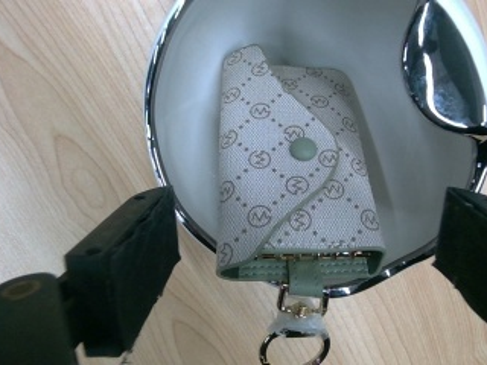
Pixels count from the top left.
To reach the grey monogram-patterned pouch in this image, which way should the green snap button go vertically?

Down

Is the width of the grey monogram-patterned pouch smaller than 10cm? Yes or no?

Yes

